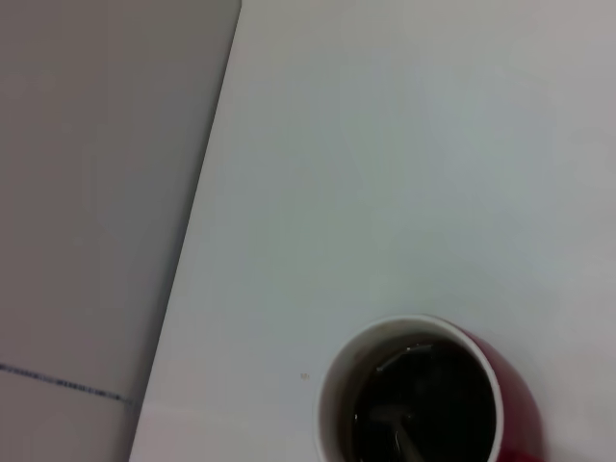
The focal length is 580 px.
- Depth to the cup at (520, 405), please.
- Approximately 0.299 m.
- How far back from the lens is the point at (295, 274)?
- Approximately 0.394 m.
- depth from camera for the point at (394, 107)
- Approximately 0.409 m.
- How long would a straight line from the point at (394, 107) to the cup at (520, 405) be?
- Approximately 0.212 m.
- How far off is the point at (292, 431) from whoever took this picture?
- Approximately 0.352 m.
